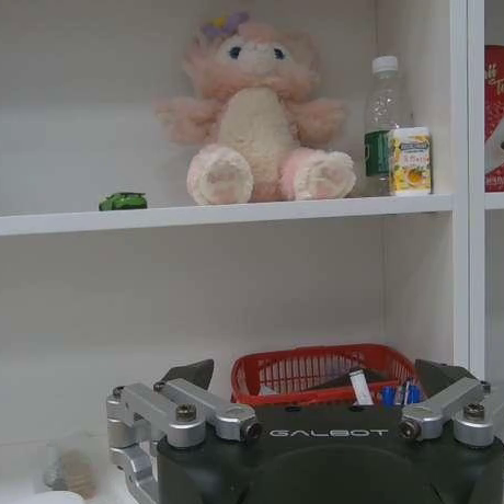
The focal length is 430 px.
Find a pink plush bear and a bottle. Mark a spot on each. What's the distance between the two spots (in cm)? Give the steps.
Pink plush bear: pixel (253, 71), depth ~ 55.4 cm
Bottle: pixel (385, 110), depth ~ 55.0 cm
Difference across the image ~ 17.6 cm
Depth difference = 55.4 - 55.0 = 0.4 cm
Straight-line distance = sqrt(difference across the image**2 + depth difference**2) = sqrt(17.6**2 + 0.4**2) = 17.6 cm
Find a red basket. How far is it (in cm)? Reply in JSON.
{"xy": [289, 373], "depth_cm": 70.8}
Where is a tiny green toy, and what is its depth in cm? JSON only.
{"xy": [122, 199], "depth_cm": 50.0}
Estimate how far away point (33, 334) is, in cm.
66.5
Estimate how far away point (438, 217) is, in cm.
50.9
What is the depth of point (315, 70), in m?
0.627
